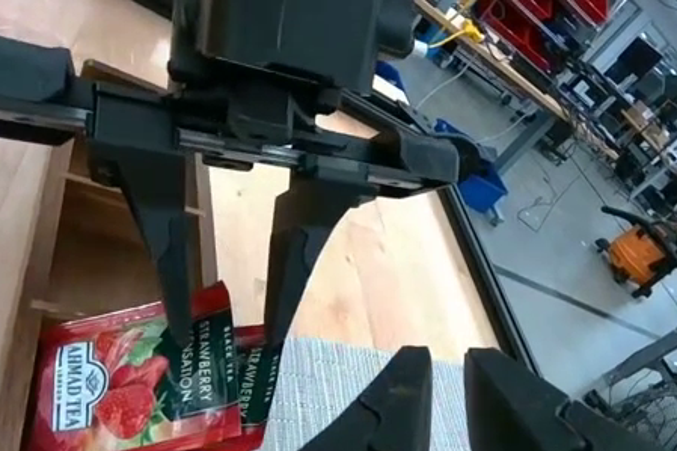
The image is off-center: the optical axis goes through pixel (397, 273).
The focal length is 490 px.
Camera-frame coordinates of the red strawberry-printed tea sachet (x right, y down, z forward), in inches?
[-3.7, 1.7, 6.9]
